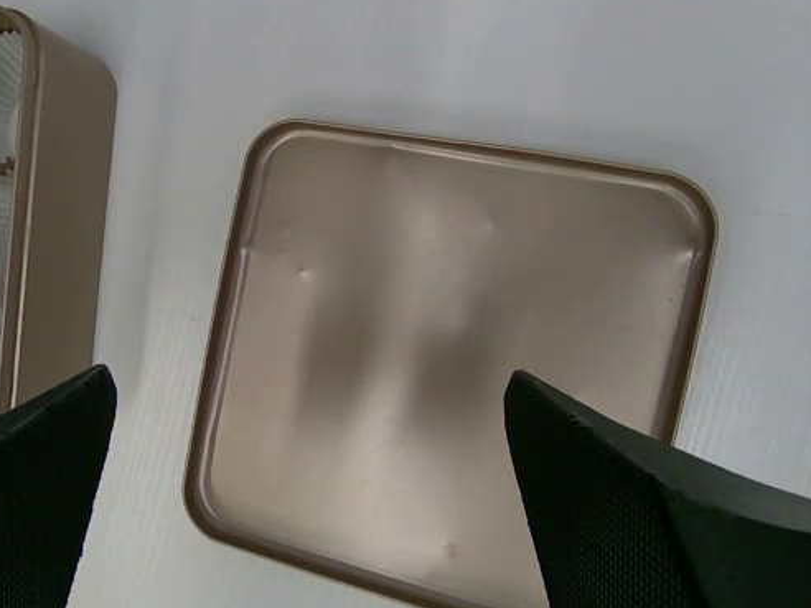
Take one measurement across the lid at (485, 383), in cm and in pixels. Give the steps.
Physical size ≈ 19.0 cm
Endpoints: (213, 327), (676, 423)
Size in pixels = √((676 - 213)² + (423 - 327)²) = 473 px
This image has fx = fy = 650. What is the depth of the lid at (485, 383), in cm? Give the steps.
Distance = focal length × physical size / size in pixels = 650 × 19.0 / 473 = 26.1 cm
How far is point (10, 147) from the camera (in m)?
0.282
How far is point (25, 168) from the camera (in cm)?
25.2
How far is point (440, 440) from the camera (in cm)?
26.3
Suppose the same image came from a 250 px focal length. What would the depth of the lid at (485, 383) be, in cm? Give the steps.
Distance = focal length × physical size / size in pixels = 250 × 19.0 / 473 = 10.0 cm
